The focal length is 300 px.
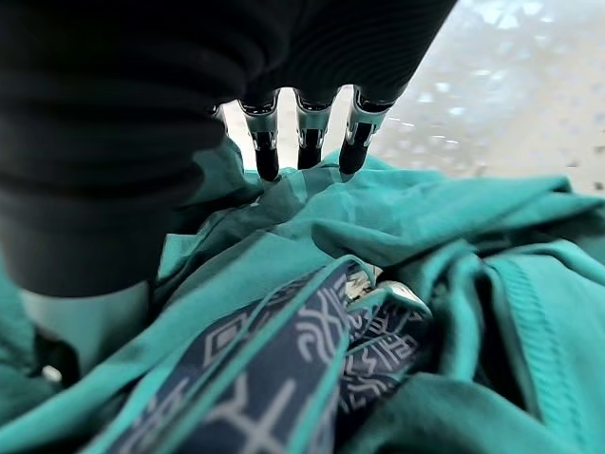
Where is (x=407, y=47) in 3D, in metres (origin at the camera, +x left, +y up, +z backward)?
(-0.025, 0.043, -0.076)

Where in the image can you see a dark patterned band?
[284,370]

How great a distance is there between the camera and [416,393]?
0.207ft

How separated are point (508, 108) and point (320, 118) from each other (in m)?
0.138

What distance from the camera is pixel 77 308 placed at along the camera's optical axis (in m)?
0.064

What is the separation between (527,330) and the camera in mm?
75

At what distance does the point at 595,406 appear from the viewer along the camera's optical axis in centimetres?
6.3

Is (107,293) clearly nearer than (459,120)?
Yes

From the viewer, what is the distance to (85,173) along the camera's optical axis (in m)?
0.052

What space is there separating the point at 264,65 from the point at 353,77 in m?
0.032

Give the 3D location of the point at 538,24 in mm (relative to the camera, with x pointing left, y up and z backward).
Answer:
(-127, 109, -171)

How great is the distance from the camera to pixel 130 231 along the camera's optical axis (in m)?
0.061

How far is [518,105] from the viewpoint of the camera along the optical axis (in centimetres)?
19.2

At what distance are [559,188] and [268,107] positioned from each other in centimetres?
11.1

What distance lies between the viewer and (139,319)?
2.89 inches

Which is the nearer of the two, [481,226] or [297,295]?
[297,295]

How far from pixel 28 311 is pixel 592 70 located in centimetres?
25.5

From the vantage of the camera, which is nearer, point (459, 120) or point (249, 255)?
point (249, 255)
